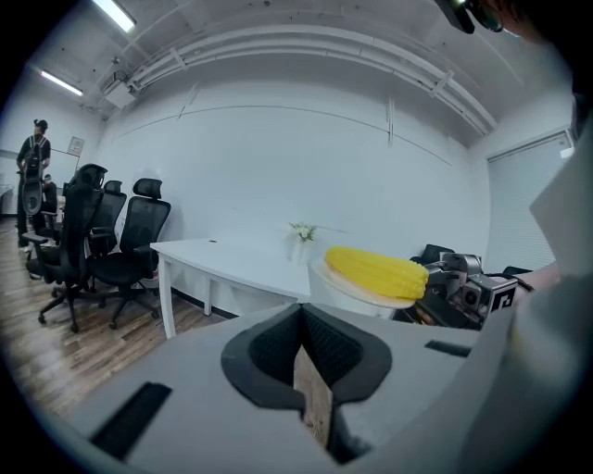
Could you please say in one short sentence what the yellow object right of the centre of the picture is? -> It looks like a yellow ear of corn.
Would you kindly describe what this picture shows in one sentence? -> A wide-angle view from a gripper shows a white-walled office with black chairs, a white table, a small vase of white flowers, a yellow ear of corn on a pale plate, and a person standing at the far left.
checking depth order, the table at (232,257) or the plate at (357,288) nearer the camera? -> the plate
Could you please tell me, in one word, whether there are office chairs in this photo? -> Yes
